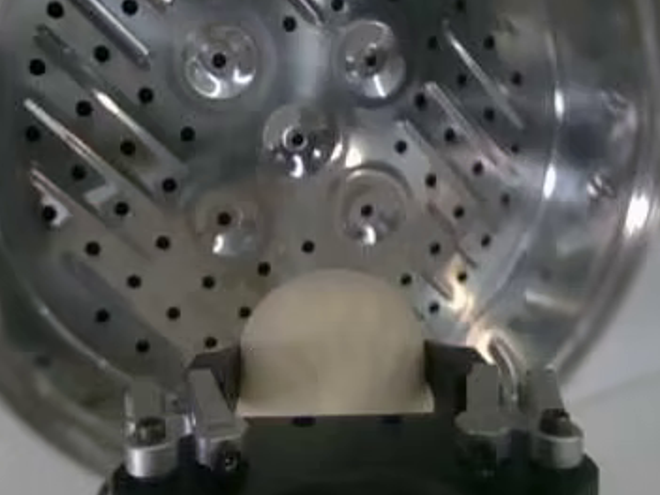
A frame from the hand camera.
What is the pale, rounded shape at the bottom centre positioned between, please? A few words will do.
Two dark jaw parts

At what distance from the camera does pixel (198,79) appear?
0.275 metres

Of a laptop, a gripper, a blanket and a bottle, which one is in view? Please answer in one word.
Gripper

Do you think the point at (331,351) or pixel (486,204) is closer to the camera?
the point at (331,351)

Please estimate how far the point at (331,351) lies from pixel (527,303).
0.135 metres

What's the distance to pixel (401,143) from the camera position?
0.307 metres

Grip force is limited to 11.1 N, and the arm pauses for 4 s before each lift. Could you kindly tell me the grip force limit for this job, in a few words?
11.1 N

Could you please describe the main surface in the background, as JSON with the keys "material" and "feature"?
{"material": "shiny metal", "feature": "many small round holes"}

